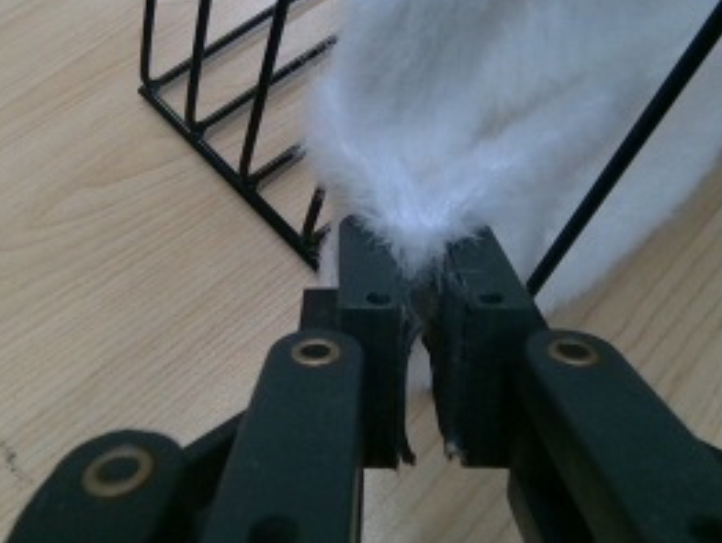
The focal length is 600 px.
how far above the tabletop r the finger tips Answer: 0.064 m.
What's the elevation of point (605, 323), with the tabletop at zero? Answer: 0.000 m.
